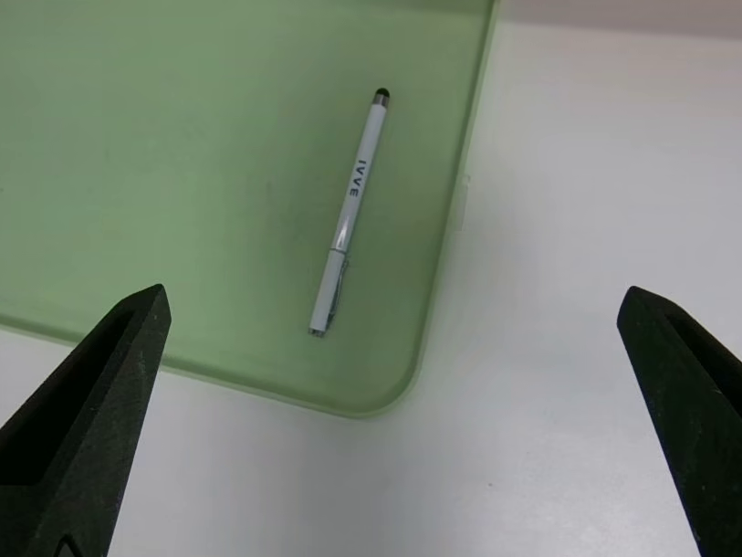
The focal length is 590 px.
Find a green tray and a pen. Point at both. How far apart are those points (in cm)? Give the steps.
Green tray: at (116, 165), depth: about 36.6 cm
Pen: at (350, 214), depth: about 32.5 cm
Difference in the image plane: about 14.9 cm
Depth difference = 36.6 - 32.5 = 4.1 cm
Total distance = sqrt(difference in the image plane^2 + depth difference^2) = sqrt(14.9^2 + 4.1^2) = 15.5 cm
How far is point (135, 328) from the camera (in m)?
0.103
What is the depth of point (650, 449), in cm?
29.0
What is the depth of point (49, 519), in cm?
6.9
